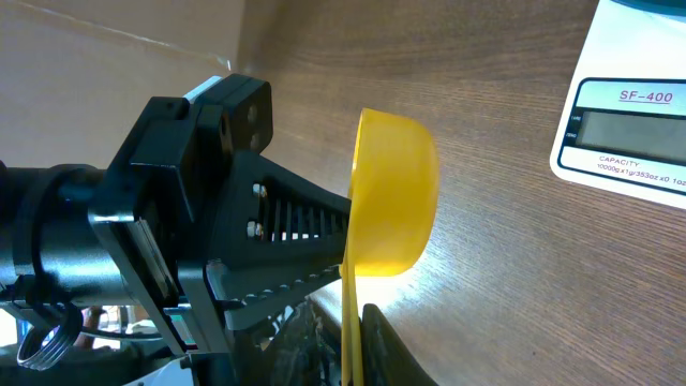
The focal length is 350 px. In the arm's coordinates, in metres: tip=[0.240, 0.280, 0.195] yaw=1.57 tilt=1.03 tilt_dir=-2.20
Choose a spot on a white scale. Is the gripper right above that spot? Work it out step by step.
White scale: pixel (617, 153)
Where the gripper would land: (603, 269)
Gap right in the image ≈ 0.016 m
Gap up in the image ≈ 0.069 m
Image right, in the arm's axes = (cos(yaw), sin(yaw)) = (cos(1.57), sin(1.57)) = (0.001, 1.000)
Image up, in the arm's axes = (-sin(yaw), cos(yaw)) = (-1.000, 0.001)
Move = gap right × image right + gap up × image up = 0.016 × (0.001, 1.000) + 0.069 × (-1.000, 0.001) = (-0.069, 0.016) m
Goal = tip + move = (0.240, 0.280) + (-0.069, 0.016) = (0.171, 0.296) m
Distance to move = √((-0.069)² + 0.016²) = 0.071 m
Lined up (within 0.02 m)? 0.071 ≥ 0.02, so no
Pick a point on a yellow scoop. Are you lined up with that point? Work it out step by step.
Yellow scoop: pixel (393, 181)
Where the gripper would land: (603, 269)
Gap right in the image ≈ -0.010 m
Gap up in the image ≈ 0.042 m
Image right, in the arm's axes = (cos(yaw), sin(yaw)) = (cos(1.57), sin(1.57)) = (0.001, 1.000)
Image up, in the arm's axes = (-sin(yaw), cos(yaw)) = (-1.000, 0.001)
Move = gap right × image right + gap up × image up = -0.010 × (0.001, 1.000) + 0.042 × (-1.000, 0.001) = (-0.042, -0.010) m
Goal = tip + move = (0.240, 0.280) + (-0.042, -0.010) = (0.198, 0.270) m
Distance to move = √((-0.042)² + (-0.010)²) = 0.043 m
Lined up (within 0.02 m)? 0.043 ≥ 0.02, so no
